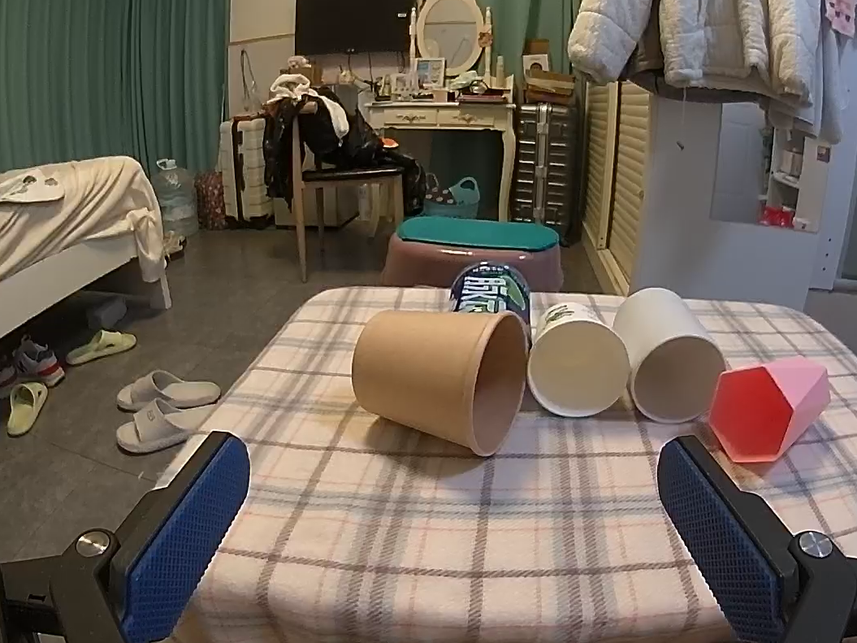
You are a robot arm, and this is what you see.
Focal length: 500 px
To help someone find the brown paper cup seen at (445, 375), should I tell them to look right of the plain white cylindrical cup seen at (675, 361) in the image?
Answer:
no
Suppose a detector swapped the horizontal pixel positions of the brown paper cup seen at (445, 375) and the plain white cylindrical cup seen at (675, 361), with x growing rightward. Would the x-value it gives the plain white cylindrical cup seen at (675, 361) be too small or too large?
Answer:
too small
